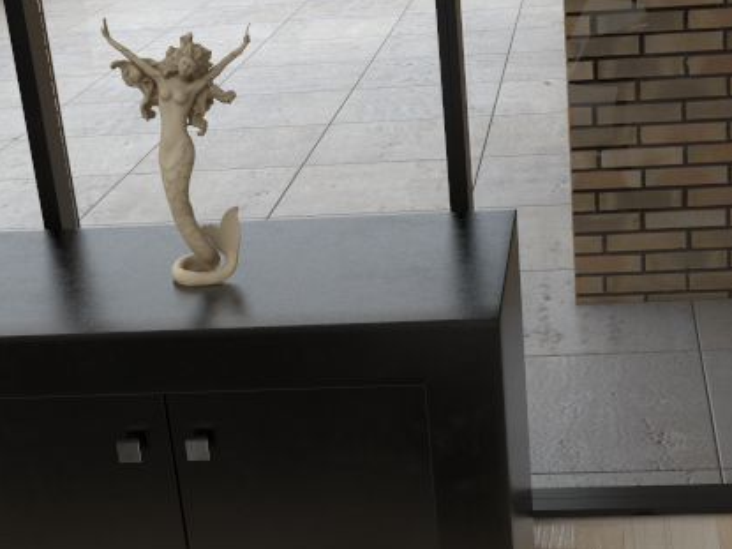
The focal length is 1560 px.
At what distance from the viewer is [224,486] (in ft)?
8.98

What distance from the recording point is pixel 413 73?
3.17m

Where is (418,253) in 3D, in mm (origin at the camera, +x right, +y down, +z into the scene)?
(97, -37, 2838)

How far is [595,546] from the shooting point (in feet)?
10.7

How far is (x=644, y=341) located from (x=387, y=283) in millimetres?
825

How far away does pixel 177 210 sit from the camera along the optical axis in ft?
9.01

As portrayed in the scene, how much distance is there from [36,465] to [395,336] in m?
0.73

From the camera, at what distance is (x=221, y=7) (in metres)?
3.19

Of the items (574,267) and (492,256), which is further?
(574,267)

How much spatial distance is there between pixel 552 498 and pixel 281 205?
0.88 meters

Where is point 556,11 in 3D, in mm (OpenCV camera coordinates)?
(375, -511, 3098)

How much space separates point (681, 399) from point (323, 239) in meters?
0.90

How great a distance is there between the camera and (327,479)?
2706 mm

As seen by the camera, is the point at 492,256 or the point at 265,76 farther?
the point at 265,76

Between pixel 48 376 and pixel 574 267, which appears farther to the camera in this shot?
pixel 574 267

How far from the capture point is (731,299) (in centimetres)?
323

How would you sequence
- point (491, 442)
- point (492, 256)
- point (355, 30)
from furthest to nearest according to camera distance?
point (355, 30), point (492, 256), point (491, 442)

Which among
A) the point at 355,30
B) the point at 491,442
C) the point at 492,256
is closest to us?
the point at 491,442

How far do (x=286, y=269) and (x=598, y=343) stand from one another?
82cm

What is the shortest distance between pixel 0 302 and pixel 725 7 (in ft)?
4.85

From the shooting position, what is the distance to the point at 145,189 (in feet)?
10.9

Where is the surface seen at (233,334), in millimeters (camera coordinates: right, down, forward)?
(-214, 99, 2548)

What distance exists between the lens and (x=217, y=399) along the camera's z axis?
2.68 meters
